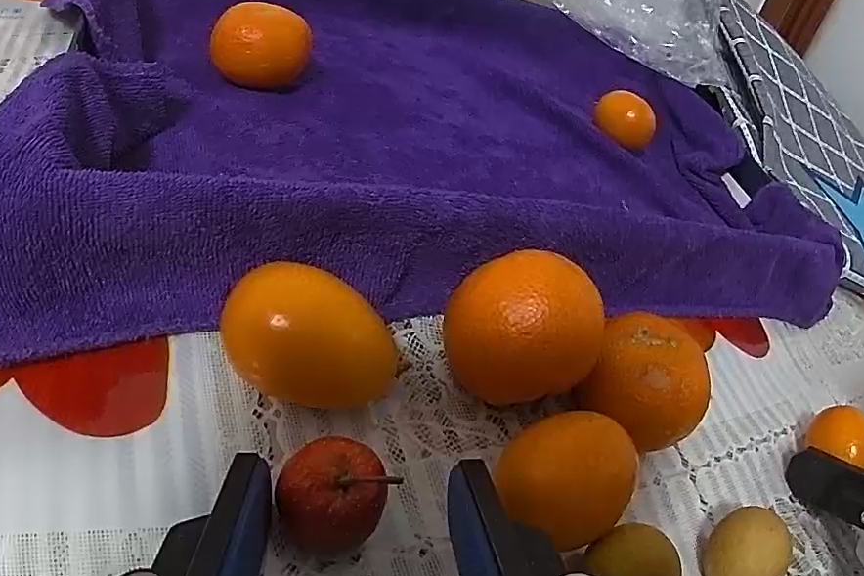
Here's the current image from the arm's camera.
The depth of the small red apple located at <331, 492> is 11.2 cm.
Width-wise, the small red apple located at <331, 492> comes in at 2.2 cm.
